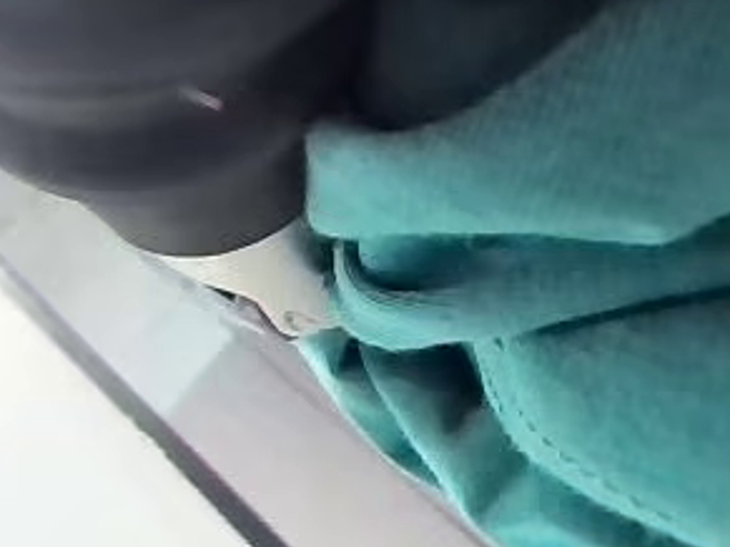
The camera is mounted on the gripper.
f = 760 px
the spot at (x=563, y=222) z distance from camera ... 69 millimeters
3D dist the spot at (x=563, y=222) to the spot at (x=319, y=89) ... 28 millimeters
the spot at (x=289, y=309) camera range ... 105 millimeters
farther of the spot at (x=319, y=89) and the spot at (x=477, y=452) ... the spot at (x=477, y=452)
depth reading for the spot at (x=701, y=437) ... 71 millimeters
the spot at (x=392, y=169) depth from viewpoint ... 73 millimeters
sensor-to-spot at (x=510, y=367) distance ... 78 millimeters
